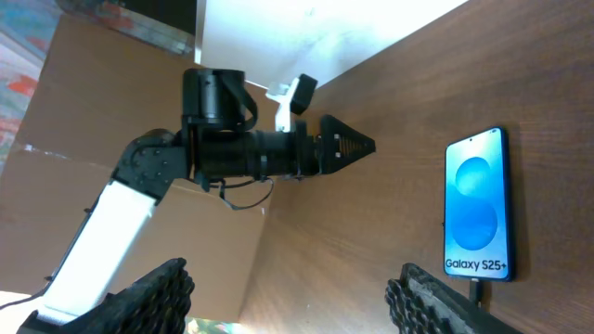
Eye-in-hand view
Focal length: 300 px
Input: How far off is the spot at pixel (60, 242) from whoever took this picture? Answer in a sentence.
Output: It's roughly 84.2 cm from the lens.
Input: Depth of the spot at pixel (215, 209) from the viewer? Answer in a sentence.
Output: The depth is 100.6 cm.
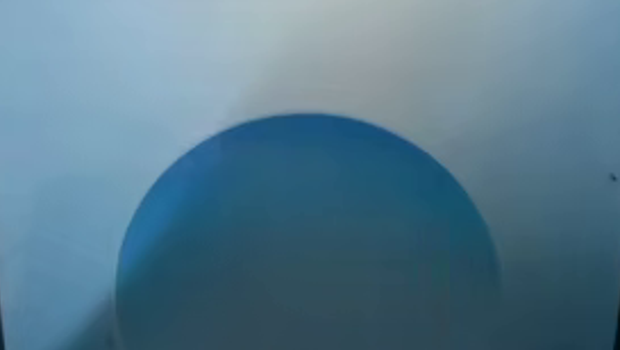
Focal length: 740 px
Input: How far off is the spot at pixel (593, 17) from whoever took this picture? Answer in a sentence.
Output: It's roughly 7.6 cm from the lens.
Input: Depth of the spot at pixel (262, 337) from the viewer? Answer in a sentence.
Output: The depth is 8.5 cm.
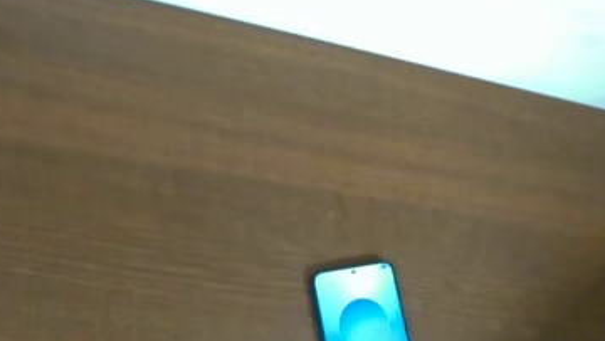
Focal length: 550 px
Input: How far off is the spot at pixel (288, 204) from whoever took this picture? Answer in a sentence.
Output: It's roughly 47.0 cm from the lens.
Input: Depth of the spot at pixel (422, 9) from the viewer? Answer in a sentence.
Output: The depth is 48.4 cm.
